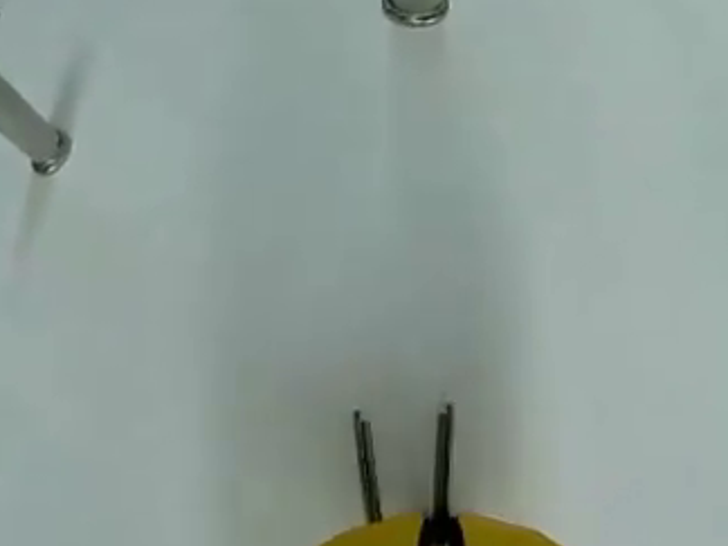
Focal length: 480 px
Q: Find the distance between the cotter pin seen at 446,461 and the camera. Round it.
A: about 0.12 m
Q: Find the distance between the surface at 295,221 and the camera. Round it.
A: about 0.15 m
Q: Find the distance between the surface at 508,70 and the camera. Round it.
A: about 0.16 m
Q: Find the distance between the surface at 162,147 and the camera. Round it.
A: about 0.15 m
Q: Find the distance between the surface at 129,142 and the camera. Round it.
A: about 0.16 m
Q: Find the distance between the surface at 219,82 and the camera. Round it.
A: about 0.16 m
